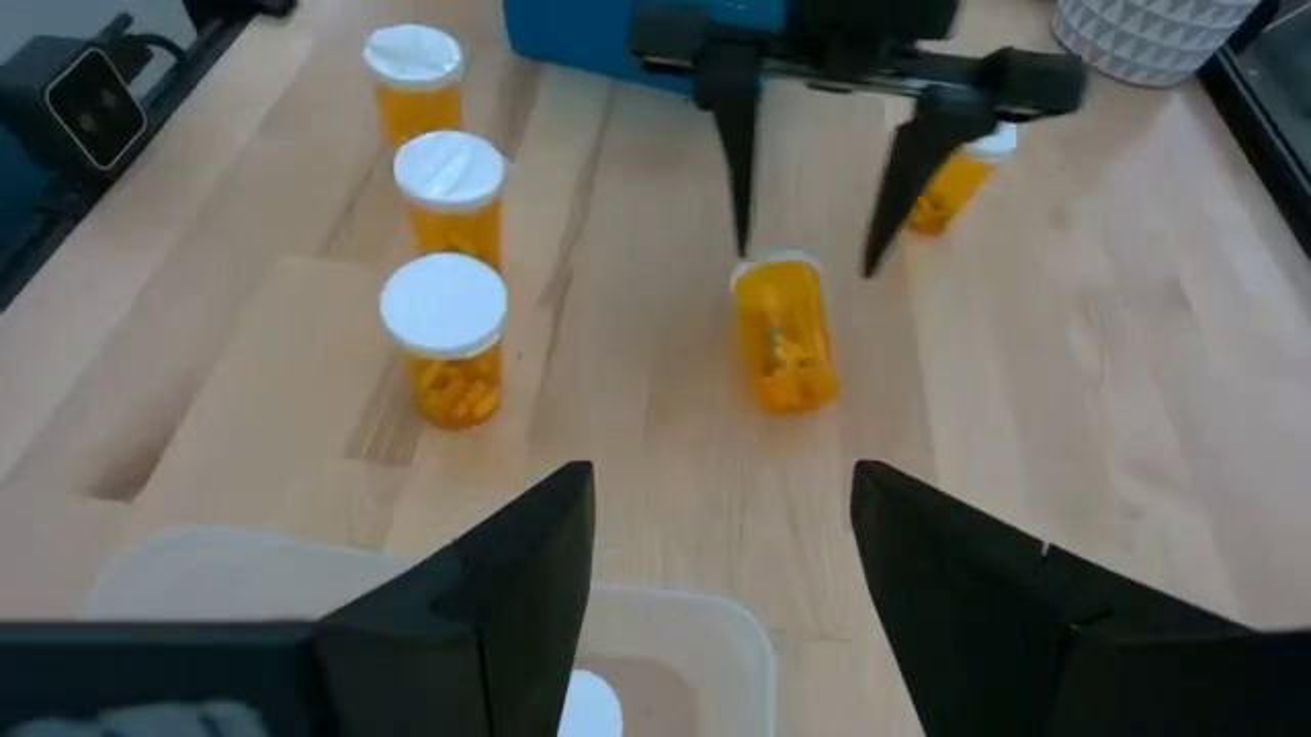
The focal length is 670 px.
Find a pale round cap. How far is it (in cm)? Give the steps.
Position in the image: (412, 52)
Endpoints: (365, 58), (461, 58)
Size in pixels = 461 - 365 = 96 px
True size: about 4.4 cm
Depth = focal length * true size / size in pixels = 670 * 4.4 / 96 = 30.7 cm
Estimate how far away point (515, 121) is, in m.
0.40
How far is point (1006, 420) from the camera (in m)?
0.34
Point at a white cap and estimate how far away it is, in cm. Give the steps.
Position in the image: (443, 304)
Endpoints: (379, 307), (506, 307)
Size in pixels = 506 - 379 = 127 px
True size: about 4.4 cm
Depth = focal length * true size / size in pixels = 670 * 4.4 / 127 = 23.2 cm
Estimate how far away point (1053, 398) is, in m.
0.35
